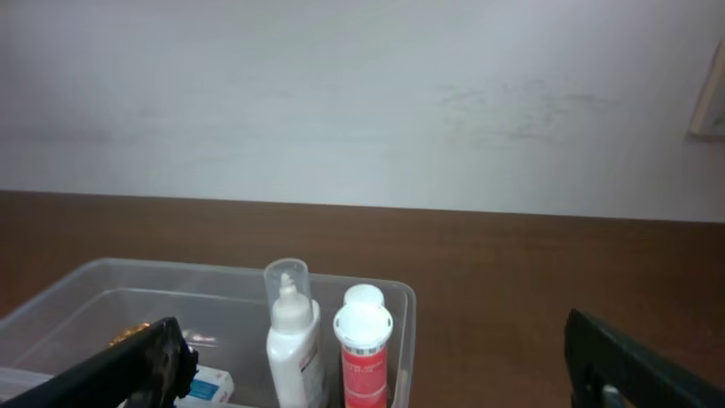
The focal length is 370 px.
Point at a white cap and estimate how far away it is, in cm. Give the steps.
Pixel: (364, 294)
Edges: (345, 293), (383, 295)
Size in the image = sqrt((383 - 345)^2 + (295 - 293)^2) = 38 px
True size: about 2.8 cm
Distance from the camera = focal length * true size / size in the image = 370 * 2.8 / 38 = 27.3 cm
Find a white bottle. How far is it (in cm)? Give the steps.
Pixel: (292, 338)
Edges: (267, 336), (318, 331)
Size in the image = sqrt((318 - 267)^2 + (336 - 331)^2) = 51 px
True size: about 3.6 cm
Distance from the camera = focal length * true size / size in the image = 370 * 3.6 / 51 = 26.1 cm
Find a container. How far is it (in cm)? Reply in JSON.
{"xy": [117, 294], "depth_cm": 36.8}
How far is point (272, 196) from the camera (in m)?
0.701
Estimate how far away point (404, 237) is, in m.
0.562
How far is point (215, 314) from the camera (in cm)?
36.2
